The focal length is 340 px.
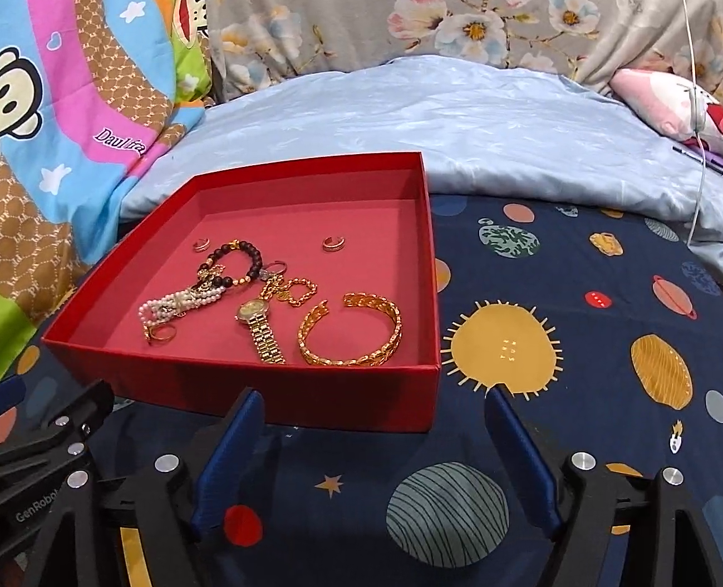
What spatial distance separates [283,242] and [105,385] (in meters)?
0.186

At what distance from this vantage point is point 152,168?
43.0 cm

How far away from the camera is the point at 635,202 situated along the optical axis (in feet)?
0.900

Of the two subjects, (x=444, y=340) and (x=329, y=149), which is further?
(x=329, y=149)

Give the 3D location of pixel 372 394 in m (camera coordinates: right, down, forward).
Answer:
(0.004, 0.038, 0.126)

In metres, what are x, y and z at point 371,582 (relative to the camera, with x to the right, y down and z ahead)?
(0.002, 0.109, 0.096)

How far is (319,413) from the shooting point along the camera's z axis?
0.141 meters

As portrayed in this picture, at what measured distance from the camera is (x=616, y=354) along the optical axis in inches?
6.35

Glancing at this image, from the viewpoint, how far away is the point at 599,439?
126 mm

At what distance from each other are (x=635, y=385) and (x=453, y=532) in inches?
5.11

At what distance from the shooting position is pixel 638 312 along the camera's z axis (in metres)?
0.183

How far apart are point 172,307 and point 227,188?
163 millimetres

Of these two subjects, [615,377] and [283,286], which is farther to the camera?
[283,286]

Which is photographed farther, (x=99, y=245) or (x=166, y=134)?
(x=166, y=134)

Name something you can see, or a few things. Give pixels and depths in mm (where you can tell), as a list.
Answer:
- bed sheet [568, 430]: 133 mm
- gold watch [260, 326]: 202 mm
- gold cuff bracelet [352, 329]
- plain pale blue quilt [457, 113]: 487 mm
- grey cloth [429, 2]

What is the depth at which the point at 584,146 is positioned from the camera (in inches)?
14.81

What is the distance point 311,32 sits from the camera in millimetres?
827

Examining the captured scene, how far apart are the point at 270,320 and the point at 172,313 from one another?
0.256 feet
